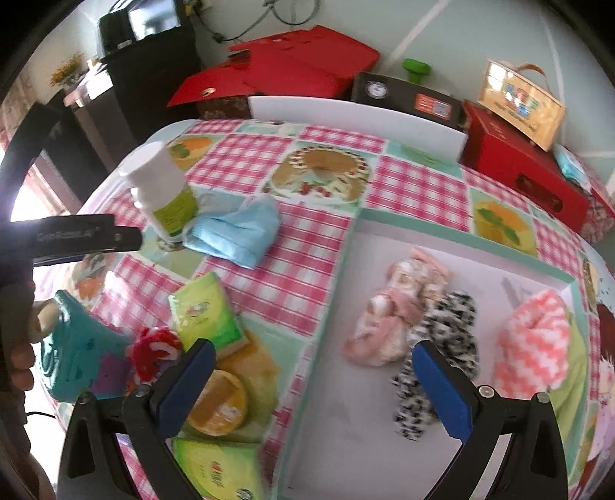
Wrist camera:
The distance from the camera to the white board at [358, 119] exceeds that to the red yarn tuft at [154, 350] by 191 mm.
The distance from the camera to the green tissue pack at [208, 312] exceeds that to the yellow round lid at [215, 400] by 26 mm.
The distance from the camera to the blue face mask at [235, 231] exceeds that to the white tray at [384, 442] by 73 mm.
The distance from the camera to the spot at pixel [159, 147] exceeds that to the leopard-print cloth at [456, 331] by 40 mm.
The distance from the camera to the spot at pixel [439, 152] exceeds that to the pink cloth at [388, 319] by 170 mm.
The distance from the camera to the spot at pixel [280, 155] exceeds that to the white bottle at [162, 192] by 116 mm.
